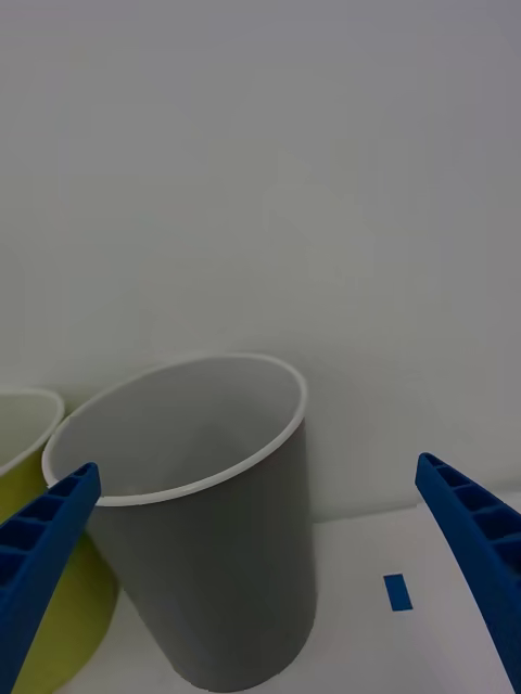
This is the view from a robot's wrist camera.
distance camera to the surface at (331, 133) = 0.36 m.
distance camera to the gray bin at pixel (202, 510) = 0.26 m.
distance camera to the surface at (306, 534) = 0.36 m.
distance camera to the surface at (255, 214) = 0.38 m.
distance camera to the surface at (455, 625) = 0.37 m.
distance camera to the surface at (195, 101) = 0.35 m.
